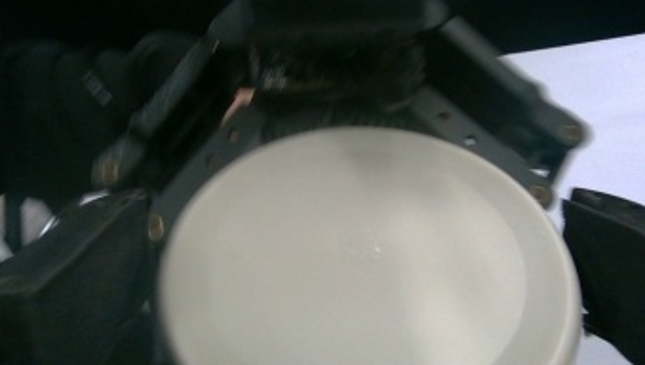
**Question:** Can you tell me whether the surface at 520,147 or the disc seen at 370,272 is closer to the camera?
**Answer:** The disc seen at 370,272.

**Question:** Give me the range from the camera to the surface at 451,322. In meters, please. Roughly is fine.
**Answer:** 0.07 m.

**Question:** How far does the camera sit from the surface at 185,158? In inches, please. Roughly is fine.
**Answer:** 5 in.

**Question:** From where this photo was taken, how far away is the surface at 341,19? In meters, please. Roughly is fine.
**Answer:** 0.09 m.

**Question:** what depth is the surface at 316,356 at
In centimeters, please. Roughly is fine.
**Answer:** 6 cm.

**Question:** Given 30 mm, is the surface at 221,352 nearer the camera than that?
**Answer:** No.

